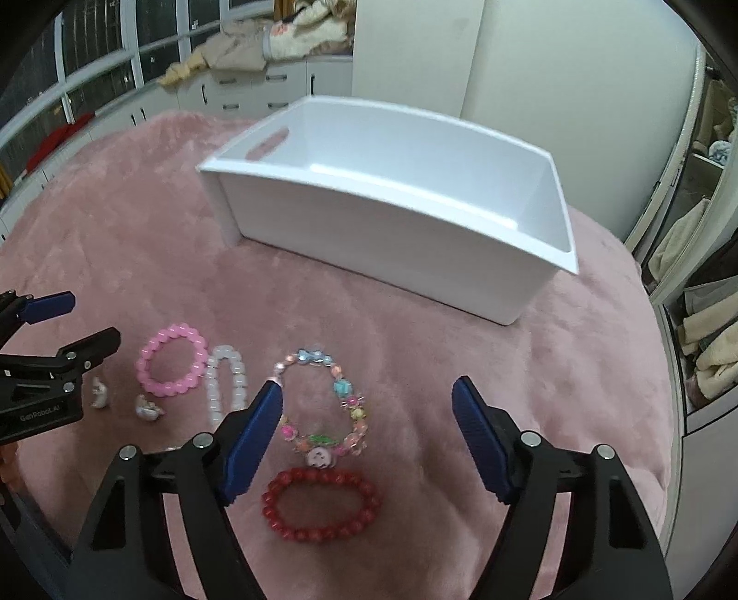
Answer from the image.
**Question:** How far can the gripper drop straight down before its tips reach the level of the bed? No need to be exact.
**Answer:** 6 centimetres

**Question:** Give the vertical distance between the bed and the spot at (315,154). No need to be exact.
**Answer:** 2 centimetres

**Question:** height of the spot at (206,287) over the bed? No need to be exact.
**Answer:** 0 centimetres

